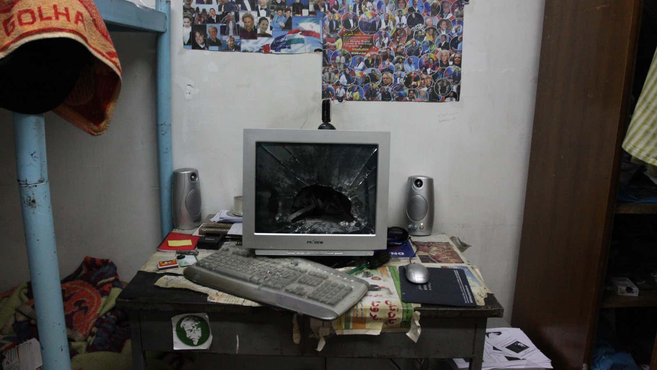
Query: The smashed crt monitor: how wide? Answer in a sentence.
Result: Width-wise, the smashed crt monitor comes in at 38 cm.
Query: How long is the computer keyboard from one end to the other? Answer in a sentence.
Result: From one end to the other, the computer keyboard is roughly 44 cm.
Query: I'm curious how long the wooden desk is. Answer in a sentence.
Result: The maximum extent of the wooden desk is roughly 90 cm.
